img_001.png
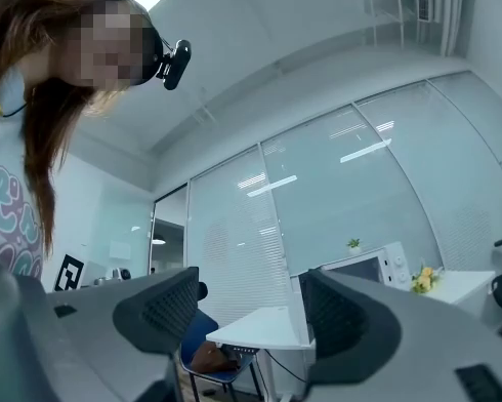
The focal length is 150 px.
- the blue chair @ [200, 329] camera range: 95 cm
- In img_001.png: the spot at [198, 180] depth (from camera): 196 cm
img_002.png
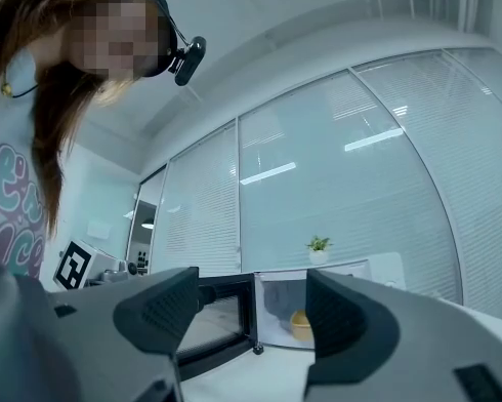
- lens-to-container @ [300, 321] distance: 43 cm
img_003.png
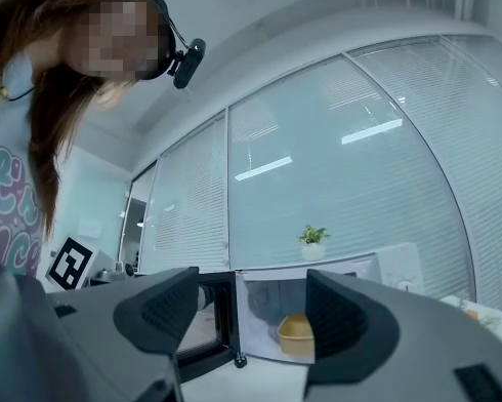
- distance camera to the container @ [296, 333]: 34 cm
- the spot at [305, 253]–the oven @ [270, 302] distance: 31 cm
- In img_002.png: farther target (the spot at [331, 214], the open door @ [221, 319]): The spot at [331, 214]
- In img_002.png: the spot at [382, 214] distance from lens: 58 cm
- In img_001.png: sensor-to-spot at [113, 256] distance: 152 cm
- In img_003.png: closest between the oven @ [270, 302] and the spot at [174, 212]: The oven @ [270, 302]
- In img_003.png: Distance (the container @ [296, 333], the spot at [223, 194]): 79 cm
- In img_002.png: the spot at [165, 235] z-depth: 134 cm
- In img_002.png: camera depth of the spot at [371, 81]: 76 cm
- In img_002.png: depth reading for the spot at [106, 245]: 157 cm
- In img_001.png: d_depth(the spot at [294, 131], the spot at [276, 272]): 36 cm
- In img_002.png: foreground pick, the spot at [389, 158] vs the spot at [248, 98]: The spot at [389, 158]
